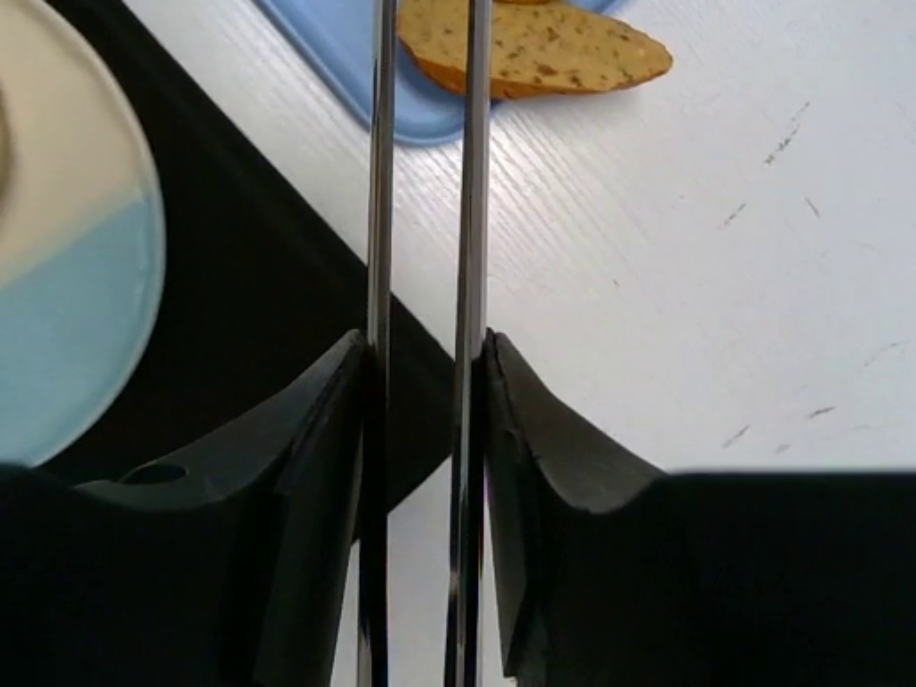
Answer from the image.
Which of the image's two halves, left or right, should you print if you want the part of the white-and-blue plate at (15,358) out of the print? right
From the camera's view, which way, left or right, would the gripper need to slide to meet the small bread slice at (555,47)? right
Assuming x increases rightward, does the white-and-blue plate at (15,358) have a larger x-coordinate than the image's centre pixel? no
